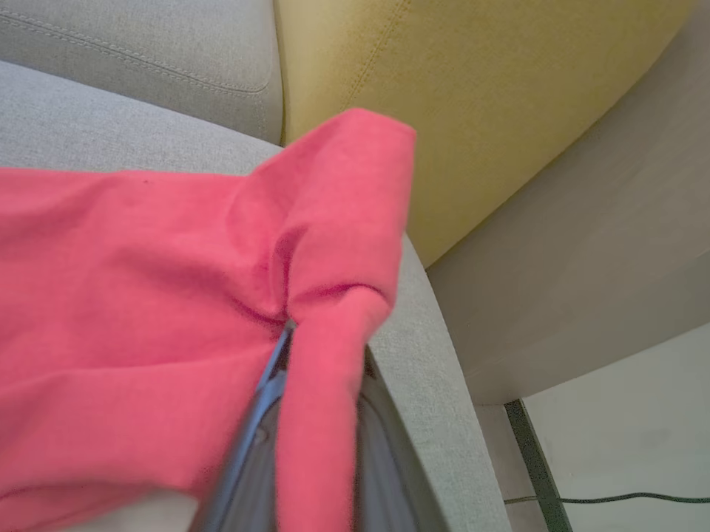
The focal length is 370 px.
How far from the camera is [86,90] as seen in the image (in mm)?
244

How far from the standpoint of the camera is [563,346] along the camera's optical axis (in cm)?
52.0

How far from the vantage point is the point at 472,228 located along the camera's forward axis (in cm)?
56.9

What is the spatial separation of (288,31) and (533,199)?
40.4 cm

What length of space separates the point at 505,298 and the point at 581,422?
1.018 feet

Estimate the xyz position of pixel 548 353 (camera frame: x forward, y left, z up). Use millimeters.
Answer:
(540, -276, -127)

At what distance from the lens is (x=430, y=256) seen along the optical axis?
600 millimetres

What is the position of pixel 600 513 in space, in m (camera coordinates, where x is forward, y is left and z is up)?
(0.609, -0.418, -0.419)

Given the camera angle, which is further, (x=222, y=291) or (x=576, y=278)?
(x=576, y=278)

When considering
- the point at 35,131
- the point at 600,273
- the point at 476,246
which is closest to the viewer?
the point at 35,131

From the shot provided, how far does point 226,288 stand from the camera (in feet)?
0.484

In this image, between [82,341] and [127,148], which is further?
[127,148]

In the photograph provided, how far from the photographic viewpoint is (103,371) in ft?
0.368

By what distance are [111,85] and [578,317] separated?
572mm

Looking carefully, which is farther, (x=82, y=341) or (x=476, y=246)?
(x=476, y=246)

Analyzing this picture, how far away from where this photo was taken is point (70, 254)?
142mm

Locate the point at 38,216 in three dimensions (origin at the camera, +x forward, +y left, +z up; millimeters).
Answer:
(140, 133, 21)

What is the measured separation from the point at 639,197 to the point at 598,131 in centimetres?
9.6

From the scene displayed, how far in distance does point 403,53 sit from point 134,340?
34.5 cm

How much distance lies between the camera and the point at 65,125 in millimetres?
205

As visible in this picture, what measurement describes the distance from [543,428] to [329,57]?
0.723 meters

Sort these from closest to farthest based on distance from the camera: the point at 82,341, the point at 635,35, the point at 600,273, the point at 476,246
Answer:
the point at 82,341 → the point at 635,35 → the point at 600,273 → the point at 476,246

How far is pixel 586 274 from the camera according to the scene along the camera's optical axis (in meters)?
0.461
